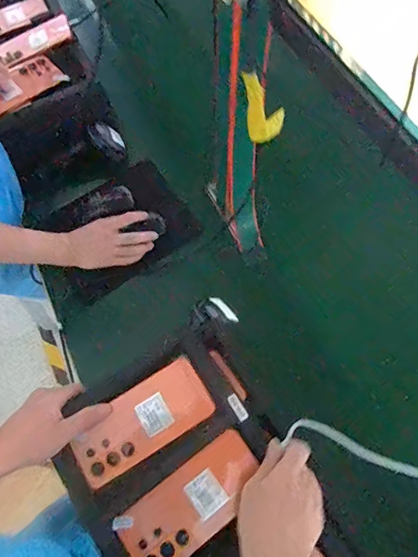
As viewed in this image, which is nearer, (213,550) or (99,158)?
(213,550)

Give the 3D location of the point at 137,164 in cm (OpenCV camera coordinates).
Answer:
(-13.8, -21.9, 77.7)

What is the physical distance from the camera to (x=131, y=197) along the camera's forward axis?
75.8cm

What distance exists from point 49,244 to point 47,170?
0.197 m

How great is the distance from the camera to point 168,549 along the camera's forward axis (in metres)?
0.457

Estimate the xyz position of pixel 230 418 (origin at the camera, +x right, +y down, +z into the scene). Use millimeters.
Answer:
(24, 166, 497)

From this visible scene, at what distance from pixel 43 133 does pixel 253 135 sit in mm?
485

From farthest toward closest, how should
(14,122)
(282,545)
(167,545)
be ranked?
(14,122) → (167,545) → (282,545)

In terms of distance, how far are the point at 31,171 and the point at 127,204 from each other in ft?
0.642

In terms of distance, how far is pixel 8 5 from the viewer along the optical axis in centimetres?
86.5

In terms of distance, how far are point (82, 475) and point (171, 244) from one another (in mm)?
388

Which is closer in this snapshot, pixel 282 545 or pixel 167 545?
pixel 282 545

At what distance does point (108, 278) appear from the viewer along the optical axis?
0.720 metres

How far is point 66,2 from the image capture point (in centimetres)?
105.2

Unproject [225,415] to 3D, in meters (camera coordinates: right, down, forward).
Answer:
(0.019, 0.163, 0.499)

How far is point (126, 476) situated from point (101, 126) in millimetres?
603

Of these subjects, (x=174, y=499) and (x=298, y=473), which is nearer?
(x=298, y=473)

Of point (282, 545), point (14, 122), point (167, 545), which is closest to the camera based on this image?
point (282, 545)

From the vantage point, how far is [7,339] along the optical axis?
1.401 metres

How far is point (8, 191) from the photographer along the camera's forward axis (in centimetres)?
69.1

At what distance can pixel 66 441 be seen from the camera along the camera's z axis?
47.0 cm

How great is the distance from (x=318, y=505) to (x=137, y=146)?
2.139ft

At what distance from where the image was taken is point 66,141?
76.4 cm
